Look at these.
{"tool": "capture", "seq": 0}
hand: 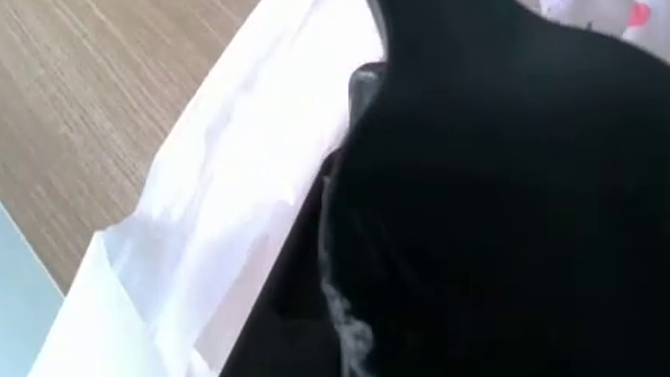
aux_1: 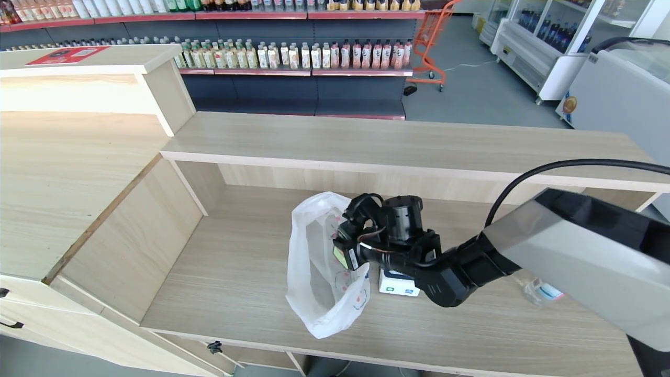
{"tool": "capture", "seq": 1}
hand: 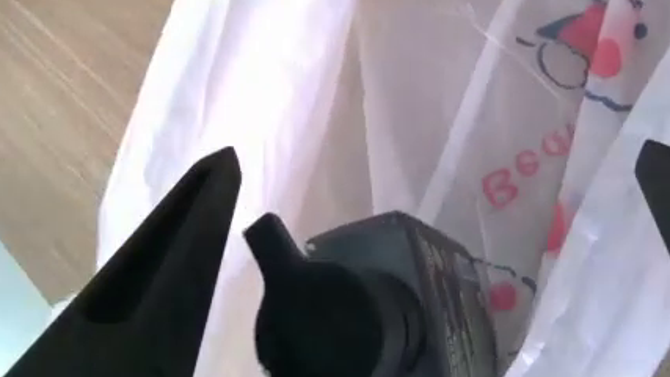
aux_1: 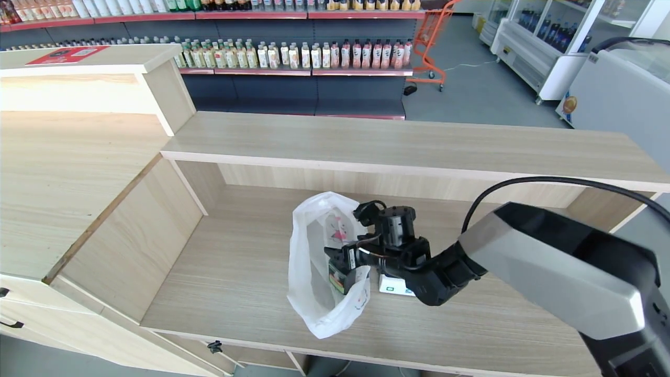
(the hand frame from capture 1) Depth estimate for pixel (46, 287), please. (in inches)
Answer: Approx. 11.4 inches
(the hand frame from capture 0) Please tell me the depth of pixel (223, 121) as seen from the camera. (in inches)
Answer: Approx. 8.7 inches
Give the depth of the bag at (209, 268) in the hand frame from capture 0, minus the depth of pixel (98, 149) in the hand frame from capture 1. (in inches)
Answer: -2.7 inches
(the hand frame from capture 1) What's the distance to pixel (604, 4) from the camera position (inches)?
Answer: Approx. 7.6 inches
